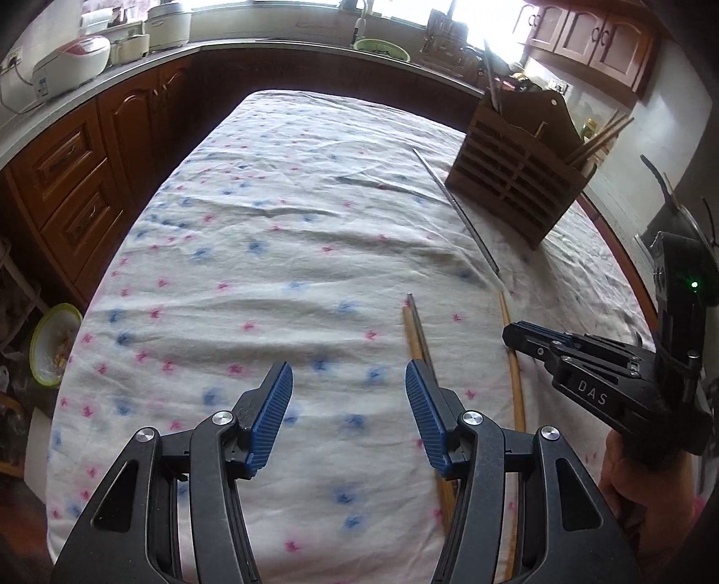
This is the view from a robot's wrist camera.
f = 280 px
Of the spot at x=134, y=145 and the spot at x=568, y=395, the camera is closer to the spot at x=568, y=395.
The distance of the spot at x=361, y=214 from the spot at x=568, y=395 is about 20.6 centimetres.
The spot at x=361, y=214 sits 23.3 centimetres from the camera.
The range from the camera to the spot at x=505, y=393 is 16.3 centimetres.
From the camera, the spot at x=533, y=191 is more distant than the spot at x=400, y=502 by 13.0 centimetres.
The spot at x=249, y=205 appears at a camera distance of 21.0 centimetres.
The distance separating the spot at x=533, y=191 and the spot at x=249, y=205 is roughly 29.3 centimetres.
